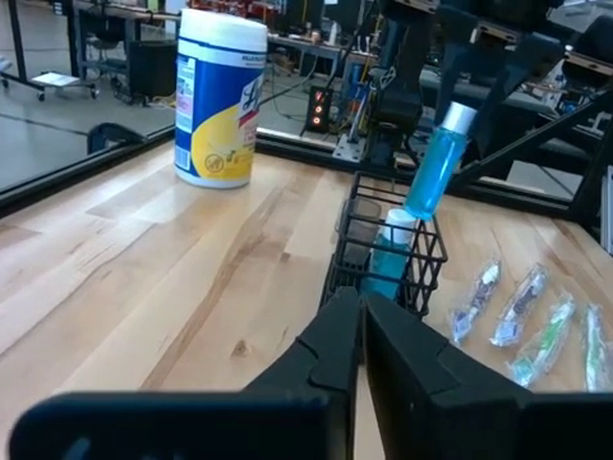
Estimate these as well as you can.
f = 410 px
**Question:** What is the range offset of pixel column 595, row 281 behind pixel column 479, row 348?
**Answer:** 16.7 centimetres

**Question:** how far away is pixel column 340, row 171 from the camera in this shot
**Answer:** 84.4 centimetres

**Question:** how far between pixel column 595, row 281 and pixel column 508, row 346
**Answer:** 26.9 centimetres

**Question:** How far is pixel column 576, row 343 from me, looking through this camera?
**Answer:** 44.6 centimetres

**Question:** Give me the range from the camera to pixel column 508, row 346.
**Answer:** 42.5 centimetres

**Question:** please estimate depth for pixel column 277, row 289
**Answer:** 45.2 centimetres

